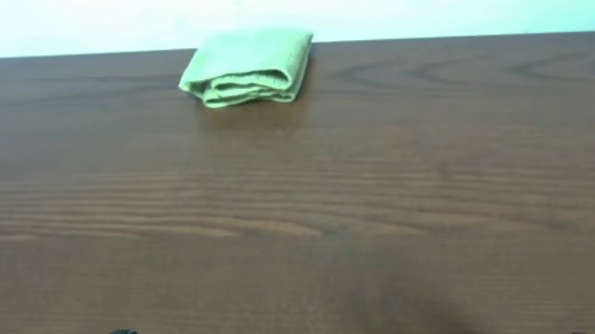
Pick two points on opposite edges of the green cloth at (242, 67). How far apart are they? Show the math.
Actual span: about 12.6 cm
Edges: (185, 72), (305, 62)
Span in pixels = sqrt((305 - 185)^2 + (72 - 62)^2) = 120 px
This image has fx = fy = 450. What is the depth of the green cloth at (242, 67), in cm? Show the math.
Depth = focal length * actual span / span in pixels = 450 * 12.6 / 120 = 47.2 cm
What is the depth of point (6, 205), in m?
0.377
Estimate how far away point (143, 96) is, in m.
0.511
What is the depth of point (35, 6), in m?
0.597
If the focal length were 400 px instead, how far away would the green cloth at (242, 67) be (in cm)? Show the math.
Depth = focal length * actual span / span in pixels = 400 * 12.6 / 120 = 42.0 cm
